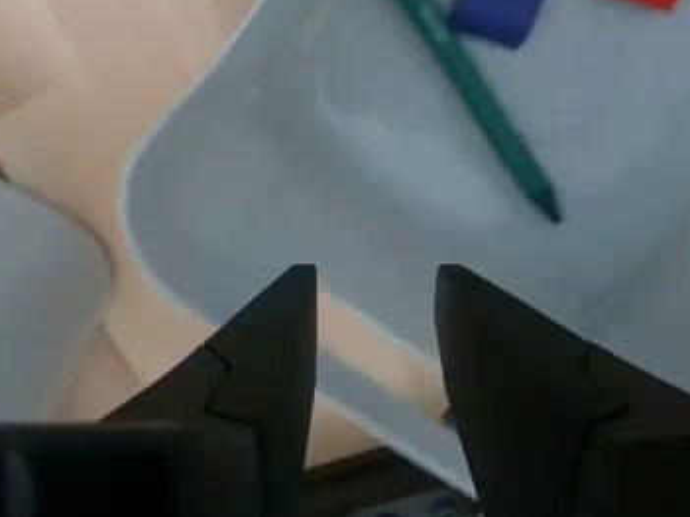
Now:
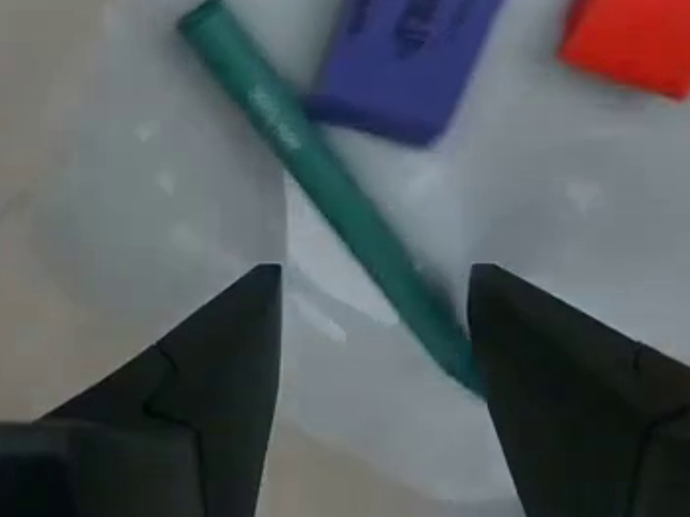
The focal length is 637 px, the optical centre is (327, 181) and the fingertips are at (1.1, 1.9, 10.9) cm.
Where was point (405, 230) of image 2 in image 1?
[504, 98]
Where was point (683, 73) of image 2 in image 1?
out of view
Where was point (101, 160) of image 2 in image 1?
[329, 56]
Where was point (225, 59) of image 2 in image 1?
out of view
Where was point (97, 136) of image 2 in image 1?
[329, 41]
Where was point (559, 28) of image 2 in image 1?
out of view
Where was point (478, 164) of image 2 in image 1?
[556, 53]
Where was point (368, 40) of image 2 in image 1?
out of view
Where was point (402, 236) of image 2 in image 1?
[502, 103]
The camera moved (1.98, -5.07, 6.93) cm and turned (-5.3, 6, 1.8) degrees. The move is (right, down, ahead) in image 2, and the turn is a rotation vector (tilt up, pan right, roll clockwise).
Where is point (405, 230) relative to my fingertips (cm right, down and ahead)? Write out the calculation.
Same point in image 1: (504, 98)
Lens distortion: small
With the camera's turn undone = (504, 98) rotated by (5.3, -6, -1.8) degrees = (433, 35)
Parallax in y = 35 − 230 = -195 px
Pixels from centre = 35 − 181 = -146 px
Depth = (focal length × move down − pixels from centre × move ahead) ÷ parallax = (637 × (-5.07) − (-146) × 6.93) ÷ (-195) = (-3229.59 − (-1011.78)) ÷ (-195) = -2217.81 ÷ (-195) = 11.4 cm
Right of the camera = (x − centre x) × depth ÷ focal length = (405 − 327) × 11.4 ÷ 637 = 1.4 cm
Down from the camera = (y − centre y) × depth ÷ focal length = (230 − 181) × 11.4 ÷ 637 = 0.9 cm
From the fingertips = (right, down, depth) − fingertips = (1.4, 0.9, 11.4) − (1.1, 1.9, 10.9) = (0.3, -1.0, 0.5) cm
Would closing now pinch that exact spot? maybe
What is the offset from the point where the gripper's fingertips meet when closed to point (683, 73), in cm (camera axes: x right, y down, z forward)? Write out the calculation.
Same point in image 1: out of view, so can't triangulate
Depth by eye ≈ 9.5 cm
Right of the camera = (x − centre x) × depth ÷ focal length = (683 − 327) × 9.5 ÷ 637 = 5.3 cm
Down from the camera = (y − centre y) × depth ÷ focal length = (73 − 181) × 9.5 ÷ 637 = -1.6 cm
From the fingertips = (right, down, depth) − fingertips = (5.3, -1.6, 9.5) − (1.1, 1.9, 10.9) = (4.2, -3.5, -1.4) cm
Would closing now pinch that exact spot? no
